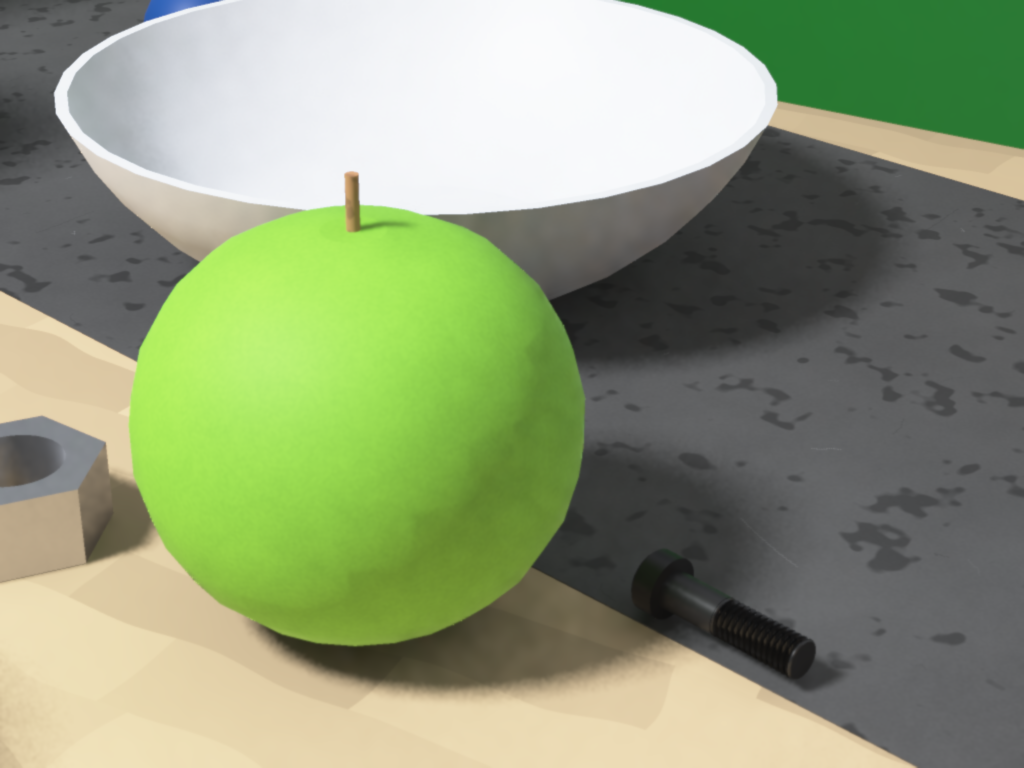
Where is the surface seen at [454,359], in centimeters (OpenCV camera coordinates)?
(-0.9, -0.4, 30.1)

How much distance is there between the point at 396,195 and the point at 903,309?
0.146m

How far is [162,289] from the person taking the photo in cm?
47.3

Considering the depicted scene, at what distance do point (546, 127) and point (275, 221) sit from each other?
222mm

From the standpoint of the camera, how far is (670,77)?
0.518 m

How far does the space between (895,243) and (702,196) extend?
0.093m

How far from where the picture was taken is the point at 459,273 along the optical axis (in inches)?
12.26

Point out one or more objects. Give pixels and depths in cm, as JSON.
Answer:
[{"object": "bowl", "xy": [424, 121], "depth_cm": 54.4}]

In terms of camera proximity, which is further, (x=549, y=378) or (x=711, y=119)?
(x=711, y=119)

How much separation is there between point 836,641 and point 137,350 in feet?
0.619

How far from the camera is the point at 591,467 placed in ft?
1.298

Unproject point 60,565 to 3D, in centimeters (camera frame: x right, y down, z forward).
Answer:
(-8.7, 3.5, 35.9)

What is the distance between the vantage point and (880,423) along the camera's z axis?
414 millimetres

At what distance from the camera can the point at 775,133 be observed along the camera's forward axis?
0.581 metres

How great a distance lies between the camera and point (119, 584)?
13.98 inches

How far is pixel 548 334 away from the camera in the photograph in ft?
1.045

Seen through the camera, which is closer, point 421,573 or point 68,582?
point 421,573

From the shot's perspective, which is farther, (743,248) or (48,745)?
(743,248)
